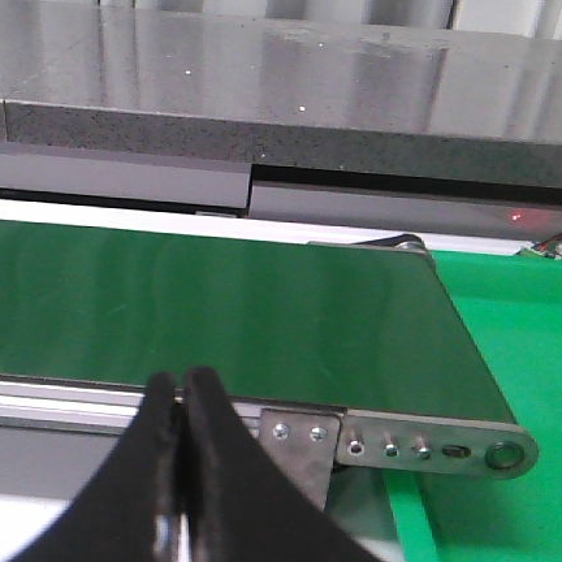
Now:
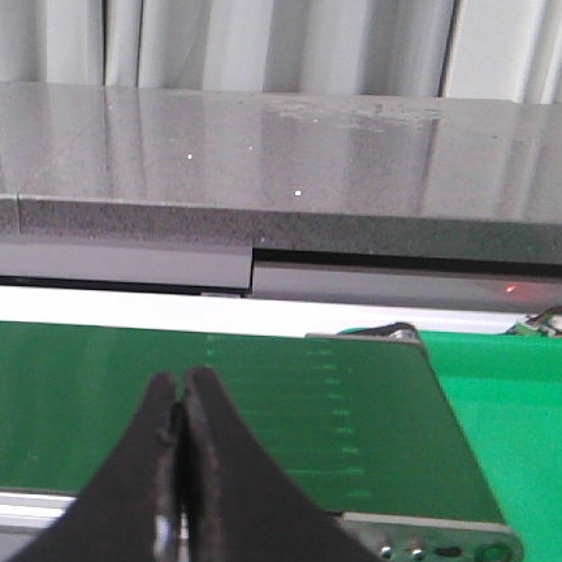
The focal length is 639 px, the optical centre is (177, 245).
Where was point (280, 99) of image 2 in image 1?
[283, 24]
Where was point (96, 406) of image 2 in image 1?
[86, 302]
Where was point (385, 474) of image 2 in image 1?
[391, 374]
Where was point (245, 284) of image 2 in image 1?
[242, 204]
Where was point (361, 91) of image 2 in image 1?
[368, 21]
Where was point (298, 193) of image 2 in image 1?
[302, 108]
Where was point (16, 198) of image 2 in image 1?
[2, 102]
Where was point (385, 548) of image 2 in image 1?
[389, 446]
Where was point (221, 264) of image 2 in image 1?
[218, 182]
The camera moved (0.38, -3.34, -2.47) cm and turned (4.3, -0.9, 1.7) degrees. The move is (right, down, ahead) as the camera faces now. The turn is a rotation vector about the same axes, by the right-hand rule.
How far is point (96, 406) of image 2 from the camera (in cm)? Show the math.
Match in image 1: (86, 302)
Lens distortion: small
Without the rotation = (86, 302) rotated by (-4.3, 0.9, -1.7) degrees = (98, 353)
Disparity in y = 353 - 406 = -53 px
Pixels from centre = 353 - 245 = 108 px
Depth = (focal length * move down - pixels from centre * move ahead) / disparity = (639 * (-3.34) - 108 * (-2.47)) / (-53) = (-2134.26 - (-266.76)) / (-53) = -1867.5 / (-53) = 35.2 cm
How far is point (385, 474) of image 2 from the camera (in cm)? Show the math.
Match in image 1: (391, 374)
Lens distortion: small
Without the rotation = (391, 374) rotated by (-4.3, 0.9, -1.7) degrees = (411, 419)
Disparity in y = 419 - 474 = -55 px
Pixels from centre = 419 - 245 = 174 px
Depth = (focal length * move down - pixels from centre * move ahead) / disparity = (639 * (-3.34) - 174 * (-2.47)) / (-55) = (-2134.26 - (-429.78)) / (-55) = -1704.48 / (-55) = 31.0 cm
